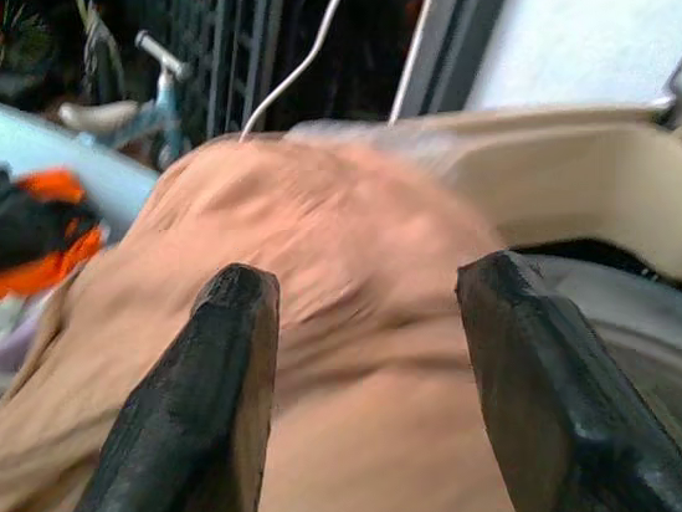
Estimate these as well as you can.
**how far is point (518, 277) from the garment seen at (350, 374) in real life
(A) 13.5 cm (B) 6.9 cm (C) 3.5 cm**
B

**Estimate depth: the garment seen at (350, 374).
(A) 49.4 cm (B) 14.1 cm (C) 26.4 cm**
B

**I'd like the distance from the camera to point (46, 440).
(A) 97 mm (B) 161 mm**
B

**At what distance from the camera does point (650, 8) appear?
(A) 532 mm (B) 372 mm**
A

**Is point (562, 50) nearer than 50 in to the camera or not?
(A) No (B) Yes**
B

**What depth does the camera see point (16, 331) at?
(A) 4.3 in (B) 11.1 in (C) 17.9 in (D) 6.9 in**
C

